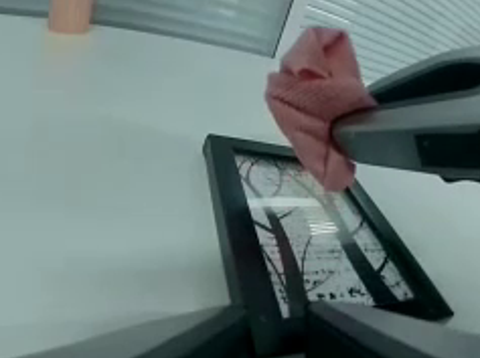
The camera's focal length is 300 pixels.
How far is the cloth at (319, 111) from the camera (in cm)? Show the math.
Physical size: about 5.2 cm
Endpoints: (278, 128), (368, 92)
Size in the image = sqrt((368 - 278)^2 + (128 - 92)^2) = 97 px
Depth = focal length * physical size / size in the image = 300 * 5.2 / 97 = 16.1 cm
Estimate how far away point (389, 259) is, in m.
0.163
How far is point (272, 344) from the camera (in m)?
0.099
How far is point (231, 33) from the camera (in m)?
0.527
